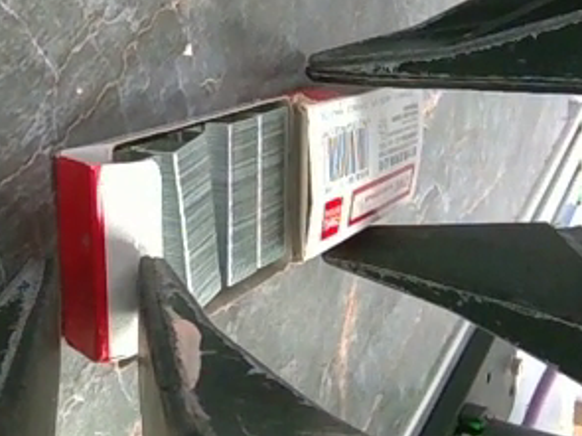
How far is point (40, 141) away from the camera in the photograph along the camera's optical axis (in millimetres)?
143

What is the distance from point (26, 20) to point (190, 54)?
5.1 centimetres

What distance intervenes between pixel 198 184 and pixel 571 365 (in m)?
0.10

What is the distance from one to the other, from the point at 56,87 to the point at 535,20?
118 millimetres

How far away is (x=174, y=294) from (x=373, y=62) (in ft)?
0.35

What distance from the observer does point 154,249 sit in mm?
155

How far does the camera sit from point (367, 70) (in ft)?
0.70

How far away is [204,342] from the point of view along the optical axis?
10.4 centimetres

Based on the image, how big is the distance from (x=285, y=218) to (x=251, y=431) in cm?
12.4

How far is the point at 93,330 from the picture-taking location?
146 millimetres

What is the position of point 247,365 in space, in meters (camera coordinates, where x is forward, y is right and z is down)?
(0.098, -0.005, 0.017)

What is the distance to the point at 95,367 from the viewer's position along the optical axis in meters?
0.17

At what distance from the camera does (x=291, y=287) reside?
0.799 feet

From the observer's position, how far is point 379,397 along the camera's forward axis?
0.32 metres

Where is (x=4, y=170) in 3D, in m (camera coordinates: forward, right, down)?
(0.136, -0.047, -0.008)

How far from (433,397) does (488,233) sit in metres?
0.16

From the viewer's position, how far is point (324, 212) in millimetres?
211

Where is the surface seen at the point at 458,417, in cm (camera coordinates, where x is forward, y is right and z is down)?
(39.3, 6.8, 8.5)
